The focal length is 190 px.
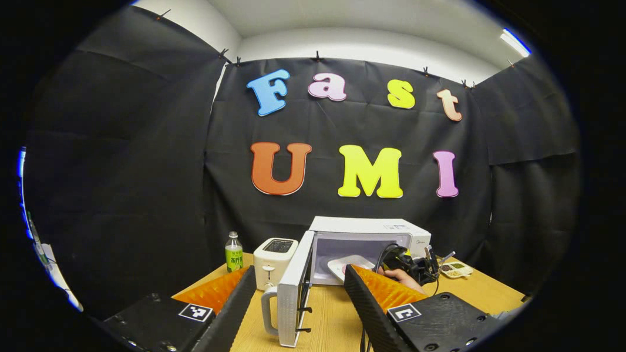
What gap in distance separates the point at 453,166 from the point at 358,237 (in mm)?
817

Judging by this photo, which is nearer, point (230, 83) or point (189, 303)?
point (189, 303)

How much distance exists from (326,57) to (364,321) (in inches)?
55.20

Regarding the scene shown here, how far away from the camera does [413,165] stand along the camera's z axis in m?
0.914

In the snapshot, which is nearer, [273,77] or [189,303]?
[189,303]

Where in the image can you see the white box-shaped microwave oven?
(369, 241)

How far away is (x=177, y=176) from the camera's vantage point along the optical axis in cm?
70.3

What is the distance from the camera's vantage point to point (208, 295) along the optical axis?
78 millimetres

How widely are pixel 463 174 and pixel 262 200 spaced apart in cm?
116.4

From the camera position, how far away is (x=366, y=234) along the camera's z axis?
20.98 inches

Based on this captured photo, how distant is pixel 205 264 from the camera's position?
784 millimetres

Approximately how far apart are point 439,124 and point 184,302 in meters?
1.298

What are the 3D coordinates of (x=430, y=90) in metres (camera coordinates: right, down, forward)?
(0.797, -0.665, 0.969)

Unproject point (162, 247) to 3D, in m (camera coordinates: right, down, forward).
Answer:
(-0.681, 0.359, 0.586)

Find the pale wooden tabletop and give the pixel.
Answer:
(325, 341)

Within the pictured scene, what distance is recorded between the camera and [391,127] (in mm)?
950

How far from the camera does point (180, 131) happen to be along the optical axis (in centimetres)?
71.2

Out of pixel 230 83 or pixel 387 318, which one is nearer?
pixel 387 318

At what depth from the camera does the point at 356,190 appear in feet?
2.998

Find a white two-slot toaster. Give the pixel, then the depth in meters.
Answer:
(276, 255), 0.504 meters

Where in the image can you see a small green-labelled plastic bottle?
(234,252)
